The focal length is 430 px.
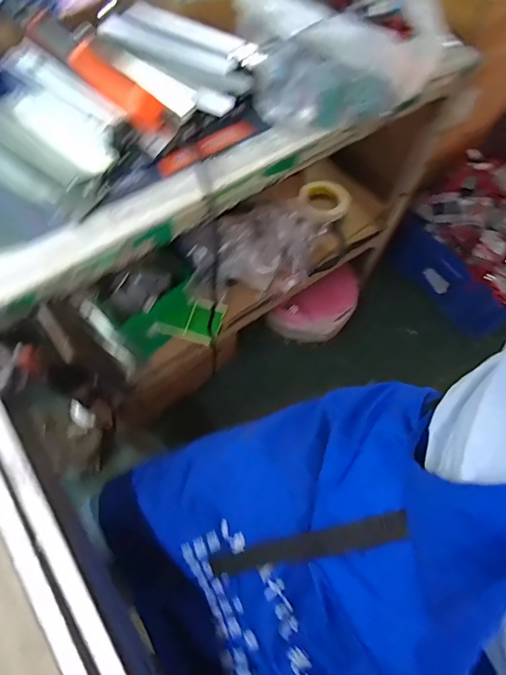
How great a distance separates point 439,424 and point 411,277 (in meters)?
1.025

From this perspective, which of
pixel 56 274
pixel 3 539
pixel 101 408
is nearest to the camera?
pixel 3 539

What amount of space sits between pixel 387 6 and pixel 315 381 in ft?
2.749

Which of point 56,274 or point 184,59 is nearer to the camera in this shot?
point 56,274

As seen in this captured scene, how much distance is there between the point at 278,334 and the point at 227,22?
0.729 meters

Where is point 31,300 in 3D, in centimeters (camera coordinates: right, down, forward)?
(-23.4, -4.0, 44.6)

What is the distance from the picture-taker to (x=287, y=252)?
886mm

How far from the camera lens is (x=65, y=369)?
67.1 cm

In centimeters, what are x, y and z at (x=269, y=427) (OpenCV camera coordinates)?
(2.1, 11.3, 54.0)

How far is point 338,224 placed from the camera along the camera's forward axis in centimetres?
93.8

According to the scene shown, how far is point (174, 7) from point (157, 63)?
8.4 cm

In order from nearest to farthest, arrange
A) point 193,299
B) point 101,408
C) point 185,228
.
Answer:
1. point 185,228
2. point 101,408
3. point 193,299

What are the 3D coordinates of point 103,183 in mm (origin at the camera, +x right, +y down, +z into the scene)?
(-173, -178, 485)

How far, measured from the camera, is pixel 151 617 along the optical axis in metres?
0.511

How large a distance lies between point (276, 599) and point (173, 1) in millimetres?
738

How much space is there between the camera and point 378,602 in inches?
15.00

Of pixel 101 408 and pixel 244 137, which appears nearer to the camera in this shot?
pixel 244 137

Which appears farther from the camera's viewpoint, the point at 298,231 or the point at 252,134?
the point at 298,231

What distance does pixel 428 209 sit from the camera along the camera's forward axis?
118.1 centimetres

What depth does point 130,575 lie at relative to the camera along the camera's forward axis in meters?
0.517

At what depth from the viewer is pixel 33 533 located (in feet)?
1.222

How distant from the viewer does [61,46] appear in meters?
0.489

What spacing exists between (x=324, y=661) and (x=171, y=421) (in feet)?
2.393
